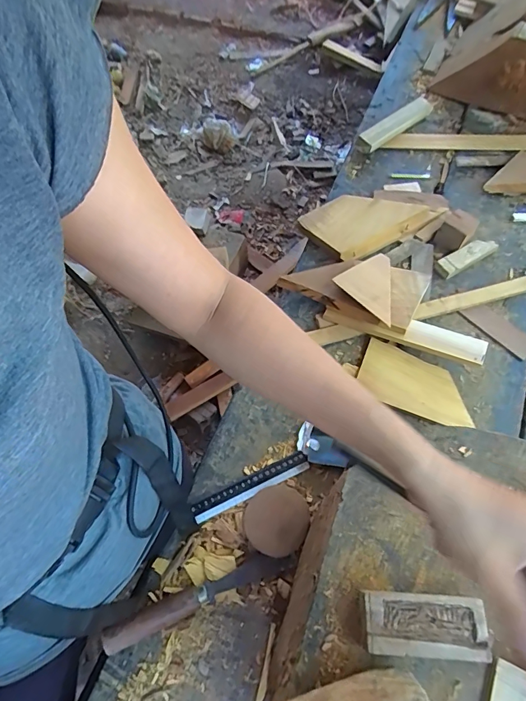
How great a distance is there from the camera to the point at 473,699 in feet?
1.209

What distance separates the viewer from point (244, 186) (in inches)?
68.17

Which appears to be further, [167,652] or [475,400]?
[475,400]

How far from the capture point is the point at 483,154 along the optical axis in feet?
2.869

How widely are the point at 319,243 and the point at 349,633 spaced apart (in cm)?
64.4

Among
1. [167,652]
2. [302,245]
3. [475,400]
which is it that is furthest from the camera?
[302,245]

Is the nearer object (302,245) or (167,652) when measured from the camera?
(167,652)

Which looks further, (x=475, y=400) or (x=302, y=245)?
(x=302, y=245)

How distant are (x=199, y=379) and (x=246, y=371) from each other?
3.250 ft

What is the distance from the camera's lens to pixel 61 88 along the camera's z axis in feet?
0.544

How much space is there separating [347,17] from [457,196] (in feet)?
5.522

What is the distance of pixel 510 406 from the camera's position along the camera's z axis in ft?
2.188

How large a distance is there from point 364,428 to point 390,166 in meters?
0.773

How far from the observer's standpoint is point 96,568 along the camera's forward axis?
34.6cm

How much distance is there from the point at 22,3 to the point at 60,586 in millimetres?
366

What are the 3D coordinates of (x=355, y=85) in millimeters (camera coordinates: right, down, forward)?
(415, -1184, 1881)

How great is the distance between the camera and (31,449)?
0.193m

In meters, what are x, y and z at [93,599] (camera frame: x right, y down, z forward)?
(-0.146, 0.215, 0.364)

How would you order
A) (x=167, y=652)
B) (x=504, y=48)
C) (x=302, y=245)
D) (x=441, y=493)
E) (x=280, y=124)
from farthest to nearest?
(x=280, y=124), (x=302, y=245), (x=504, y=48), (x=167, y=652), (x=441, y=493)

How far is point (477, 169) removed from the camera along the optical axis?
88.5 cm

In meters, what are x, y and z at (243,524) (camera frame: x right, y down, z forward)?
(-0.028, 0.250, 0.607)

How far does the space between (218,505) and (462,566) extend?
39.7 cm

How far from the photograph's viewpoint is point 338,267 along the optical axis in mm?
754
